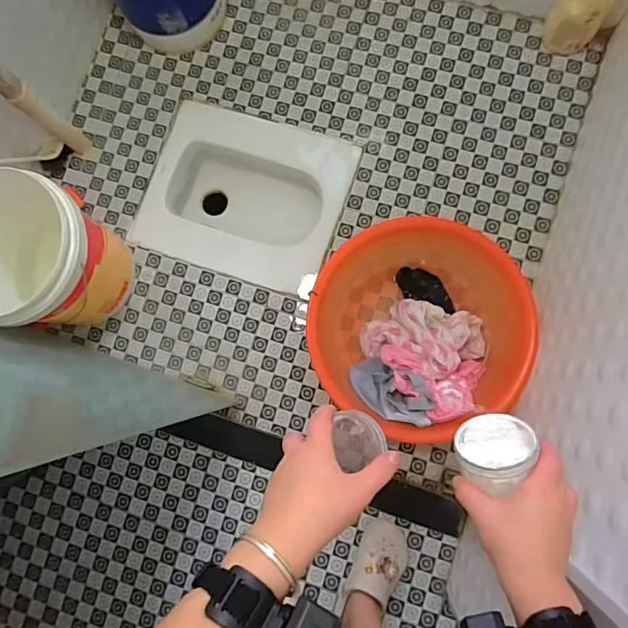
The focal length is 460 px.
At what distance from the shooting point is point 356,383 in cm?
109.6

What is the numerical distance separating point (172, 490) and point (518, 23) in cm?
151.1

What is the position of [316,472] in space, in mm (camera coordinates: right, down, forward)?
(2, 134, 392)

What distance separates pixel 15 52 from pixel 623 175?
130.7cm

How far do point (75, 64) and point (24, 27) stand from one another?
0.585 ft

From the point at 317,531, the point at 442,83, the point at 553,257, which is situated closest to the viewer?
the point at 317,531

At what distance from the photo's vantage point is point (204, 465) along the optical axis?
3.684 ft

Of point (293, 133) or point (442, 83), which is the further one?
point (293, 133)

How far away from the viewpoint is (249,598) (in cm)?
31.6

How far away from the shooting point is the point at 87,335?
1.217 m

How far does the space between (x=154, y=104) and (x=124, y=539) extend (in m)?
1.137

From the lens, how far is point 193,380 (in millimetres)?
1174

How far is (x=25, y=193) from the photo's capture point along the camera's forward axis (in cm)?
103.8

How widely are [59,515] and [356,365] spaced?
0.826 m

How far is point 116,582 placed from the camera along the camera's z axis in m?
1.118

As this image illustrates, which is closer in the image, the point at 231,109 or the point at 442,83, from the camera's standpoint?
the point at 442,83

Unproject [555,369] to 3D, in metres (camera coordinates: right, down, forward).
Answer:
(0.441, 0.102, 0.849)

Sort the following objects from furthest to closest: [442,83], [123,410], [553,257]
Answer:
[123,410] → [553,257] → [442,83]

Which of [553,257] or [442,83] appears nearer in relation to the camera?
[442,83]

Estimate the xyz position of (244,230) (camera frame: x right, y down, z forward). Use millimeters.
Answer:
(-218, -261, 1445)

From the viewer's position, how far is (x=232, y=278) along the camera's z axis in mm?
1201

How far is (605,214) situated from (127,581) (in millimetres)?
1316

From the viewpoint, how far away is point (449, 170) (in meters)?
1.186
